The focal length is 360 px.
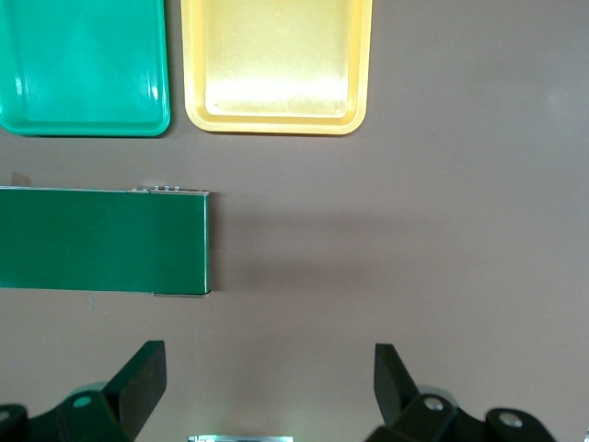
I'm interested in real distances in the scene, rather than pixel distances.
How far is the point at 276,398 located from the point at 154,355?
57.4 centimetres

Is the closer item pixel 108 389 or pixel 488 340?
pixel 108 389

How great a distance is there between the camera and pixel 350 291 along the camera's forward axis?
605 millimetres

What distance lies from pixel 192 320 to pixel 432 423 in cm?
57.0

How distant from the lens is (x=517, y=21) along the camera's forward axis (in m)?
0.525

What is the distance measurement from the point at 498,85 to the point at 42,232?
712mm

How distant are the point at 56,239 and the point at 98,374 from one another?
272 millimetres

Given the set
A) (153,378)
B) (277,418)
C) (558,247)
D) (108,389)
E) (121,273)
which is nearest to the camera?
(108,389)

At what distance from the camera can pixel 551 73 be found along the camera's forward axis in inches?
21.29

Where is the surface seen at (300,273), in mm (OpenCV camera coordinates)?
(6, 84, 597)

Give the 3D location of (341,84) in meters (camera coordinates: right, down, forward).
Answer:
(0.068, -0.210, 0.540)

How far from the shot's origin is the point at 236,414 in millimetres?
650

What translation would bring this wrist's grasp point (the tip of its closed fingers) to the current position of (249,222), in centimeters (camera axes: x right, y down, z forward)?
(-6.5, -6.0, 41.4)

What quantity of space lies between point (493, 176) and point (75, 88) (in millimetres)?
665

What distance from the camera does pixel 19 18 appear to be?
512 mm

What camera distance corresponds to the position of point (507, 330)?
2.050 ft

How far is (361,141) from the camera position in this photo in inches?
21.90

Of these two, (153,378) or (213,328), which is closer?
(153,378)

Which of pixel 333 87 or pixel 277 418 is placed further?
pixel 277 418

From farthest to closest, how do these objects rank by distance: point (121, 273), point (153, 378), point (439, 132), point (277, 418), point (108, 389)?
point (277, 418), point (439, 132), point (121, 273), point (153, 378), point (108, 389)

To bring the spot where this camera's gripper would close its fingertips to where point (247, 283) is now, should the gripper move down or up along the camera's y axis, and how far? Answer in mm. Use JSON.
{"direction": "down", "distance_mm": 42}

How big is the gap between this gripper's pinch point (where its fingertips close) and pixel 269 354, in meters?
0.496

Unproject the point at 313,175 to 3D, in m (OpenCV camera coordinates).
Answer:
(0.026, -0.075, 0.566)

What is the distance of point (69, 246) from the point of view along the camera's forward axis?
0.511 metres

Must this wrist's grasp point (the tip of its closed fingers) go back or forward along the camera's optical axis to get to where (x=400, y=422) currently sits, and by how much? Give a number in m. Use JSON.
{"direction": "back", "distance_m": 0.067}

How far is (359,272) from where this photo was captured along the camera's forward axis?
0.599 metres

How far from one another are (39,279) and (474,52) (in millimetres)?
730
